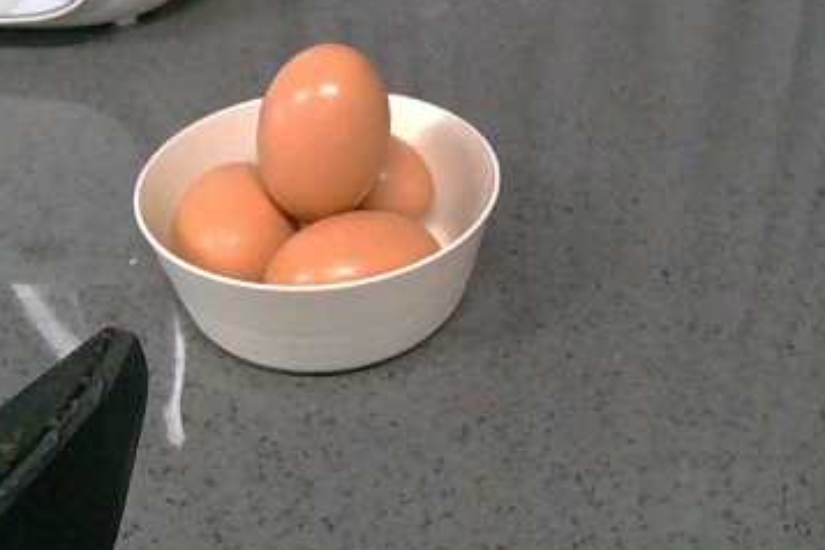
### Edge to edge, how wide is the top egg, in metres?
0.041

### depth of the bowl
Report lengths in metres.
0.263

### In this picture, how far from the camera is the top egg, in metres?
0.280

